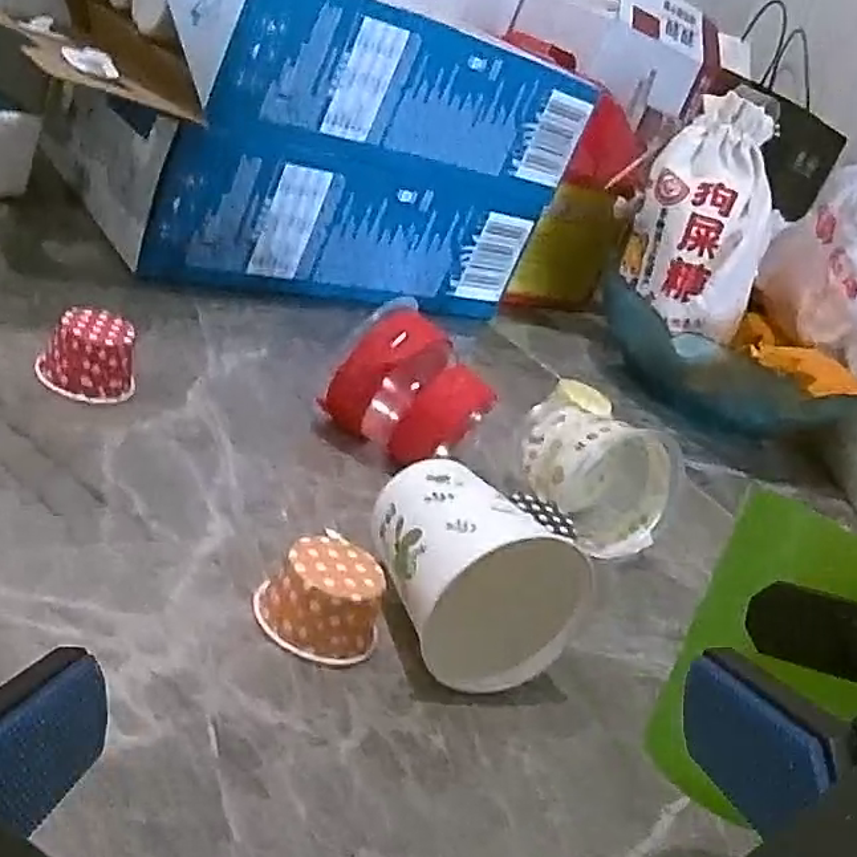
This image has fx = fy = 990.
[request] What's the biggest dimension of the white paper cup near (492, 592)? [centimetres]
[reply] 9.1 centimetres
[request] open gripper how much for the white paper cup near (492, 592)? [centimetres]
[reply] 6.2 centimetres
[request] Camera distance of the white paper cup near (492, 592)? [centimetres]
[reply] 35.0 centimetres
